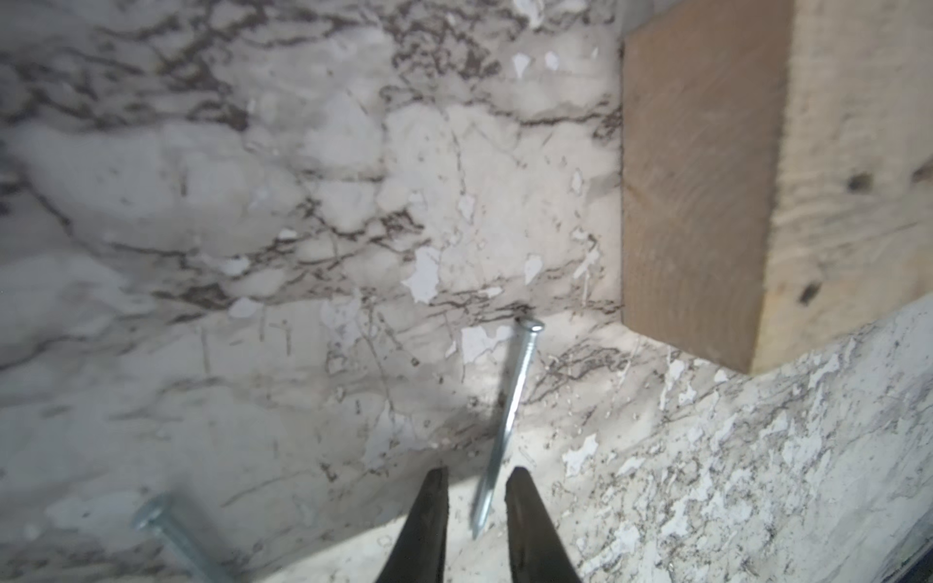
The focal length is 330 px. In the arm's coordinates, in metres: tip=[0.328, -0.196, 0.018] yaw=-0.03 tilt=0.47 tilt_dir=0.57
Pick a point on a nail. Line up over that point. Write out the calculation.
Nail: at (513, 400)
Going straight down, the gripper lands at: (464, 469)
Offset right in the image: about 0.015 m
Offset up in the image: about 0.019 m
Image right, in the arm's axes = (cos(yaw), sin(yaw)) = (cos(-0.03), sin(-0.03)) = (1.000, -0.030)
Image up, in the arm's axes = (-sin(yaw), cos(yaw)) = (0.030, 1.000)
Move = offset right * image right + offset up * image up = 0.015 * (1.000, -0.030) + 0.019 * (0.030, 1.000) = (0.016, 0.019) m
Goal = tip + move = (0.328, -0.196) + (0.016, 0.019) = (0.344, -0.177) m
Distance to move = sqrt(0.016^2 + 0.019^2) = 0.025 m
Lined up before moving (within 0.02 m)? 0.025 >= 0.02, so no
